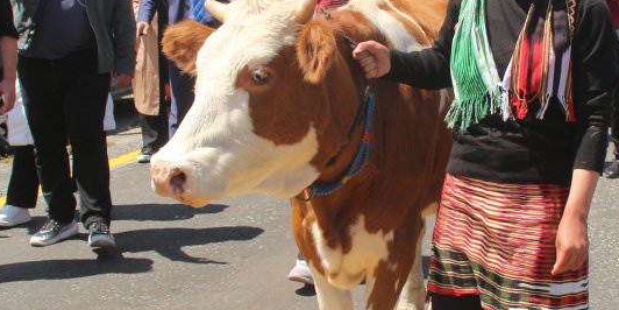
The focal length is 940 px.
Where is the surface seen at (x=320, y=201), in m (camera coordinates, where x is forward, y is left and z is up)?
(3.44, -0.04, -0.16)

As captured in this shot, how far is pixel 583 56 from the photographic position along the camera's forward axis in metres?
2.76

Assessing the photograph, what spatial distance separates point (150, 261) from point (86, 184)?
672 mm

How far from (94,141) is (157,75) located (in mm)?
1439

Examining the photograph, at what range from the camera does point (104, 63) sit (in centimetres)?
610

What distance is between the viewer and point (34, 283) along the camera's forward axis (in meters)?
5.62

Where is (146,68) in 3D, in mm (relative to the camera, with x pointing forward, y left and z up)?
(7392, 1209, 662)

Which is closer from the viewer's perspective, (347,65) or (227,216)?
(347,65)

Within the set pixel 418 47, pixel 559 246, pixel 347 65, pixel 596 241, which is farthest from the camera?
pixel 596 241

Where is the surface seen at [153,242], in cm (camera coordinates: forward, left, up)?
(625, 96, -55)

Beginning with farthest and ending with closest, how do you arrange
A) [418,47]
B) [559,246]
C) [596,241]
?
[596,241], [418,47], [559,246]

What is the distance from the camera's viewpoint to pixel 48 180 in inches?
248

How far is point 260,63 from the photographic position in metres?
2.93

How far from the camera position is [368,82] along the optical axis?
11.0 ft

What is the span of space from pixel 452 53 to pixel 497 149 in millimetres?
368

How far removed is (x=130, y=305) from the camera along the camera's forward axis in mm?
5211

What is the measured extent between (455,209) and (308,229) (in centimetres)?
67

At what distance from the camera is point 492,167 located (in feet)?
9.54

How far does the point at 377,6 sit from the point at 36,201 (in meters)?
3.78

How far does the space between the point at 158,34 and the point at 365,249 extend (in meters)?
4.69

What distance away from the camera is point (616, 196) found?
6.79m

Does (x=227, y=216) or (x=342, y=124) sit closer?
(x=342, y=124)
